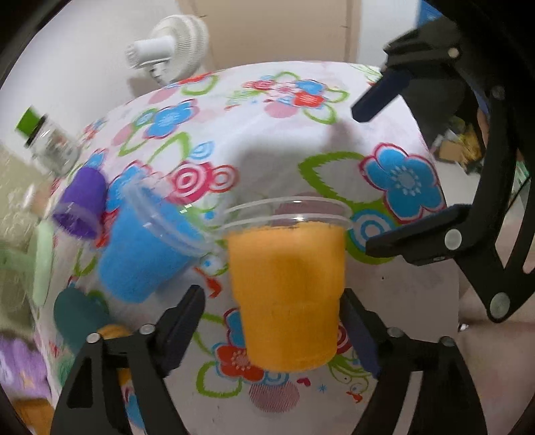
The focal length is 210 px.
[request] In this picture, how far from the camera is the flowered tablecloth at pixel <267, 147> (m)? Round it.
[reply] 0.19
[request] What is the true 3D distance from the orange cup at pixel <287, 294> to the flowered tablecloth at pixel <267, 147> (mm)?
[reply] 149
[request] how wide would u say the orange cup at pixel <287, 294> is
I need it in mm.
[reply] 56
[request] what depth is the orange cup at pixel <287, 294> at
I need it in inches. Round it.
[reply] 3
